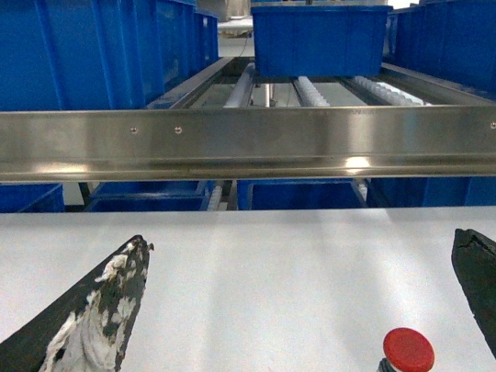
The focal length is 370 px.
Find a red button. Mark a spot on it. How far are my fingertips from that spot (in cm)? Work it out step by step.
Where the fingertips would meet: at (301, 246), depth ≈ 10.0 cm
Red button: at (406, 350), depth ≈ 27.6 cm
Ahead = object depth − fingertip depth = 27.6 − 10.0 = 17.6 cm
Right of the fingertips ≈ 9.5 cm
Down from the fingertips ≈ 11.9 cm
Straight-line distance = √(ahead² + right² + down²) = √(17.6² + 9.5² + 11.9²) = 23.3 cm
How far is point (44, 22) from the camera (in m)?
0.429
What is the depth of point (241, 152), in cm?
48.7
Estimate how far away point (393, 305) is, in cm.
41.2
